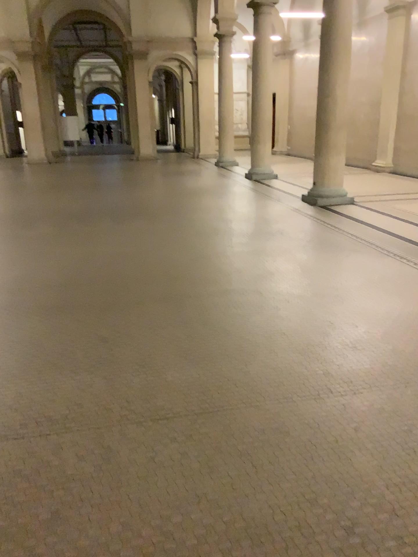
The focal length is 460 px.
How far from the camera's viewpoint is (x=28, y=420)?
7.90 ft

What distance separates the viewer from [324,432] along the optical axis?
7.43 feet

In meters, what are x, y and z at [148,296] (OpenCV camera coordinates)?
(-0.53, 0.21, 4.11)

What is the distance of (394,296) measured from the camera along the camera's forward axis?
3998mm

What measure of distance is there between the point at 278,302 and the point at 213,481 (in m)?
2.09

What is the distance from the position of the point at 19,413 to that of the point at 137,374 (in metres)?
0.69

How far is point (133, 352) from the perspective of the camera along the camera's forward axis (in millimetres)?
3107

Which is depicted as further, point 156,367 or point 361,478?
point 156,367

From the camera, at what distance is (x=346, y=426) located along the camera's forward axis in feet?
7.58

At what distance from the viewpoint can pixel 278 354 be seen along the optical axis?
3.03 meters

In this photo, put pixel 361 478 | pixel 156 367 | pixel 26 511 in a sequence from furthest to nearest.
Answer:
pixel 156 367, pixel 361 478, pixel 26 511

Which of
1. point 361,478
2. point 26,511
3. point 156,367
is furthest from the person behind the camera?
point 156,367

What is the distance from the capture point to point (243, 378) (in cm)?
276

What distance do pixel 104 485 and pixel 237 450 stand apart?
0.61 m

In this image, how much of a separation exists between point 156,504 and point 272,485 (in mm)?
486

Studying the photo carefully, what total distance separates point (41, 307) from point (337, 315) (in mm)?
2444

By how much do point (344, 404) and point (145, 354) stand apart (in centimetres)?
130

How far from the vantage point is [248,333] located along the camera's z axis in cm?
336

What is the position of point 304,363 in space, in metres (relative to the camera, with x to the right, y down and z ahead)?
(0.61, 0.57, 2.91)

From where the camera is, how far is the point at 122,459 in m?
2.11

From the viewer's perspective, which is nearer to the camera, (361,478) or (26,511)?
(26,511)

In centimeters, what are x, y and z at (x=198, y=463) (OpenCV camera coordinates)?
(-4, 86, 208)
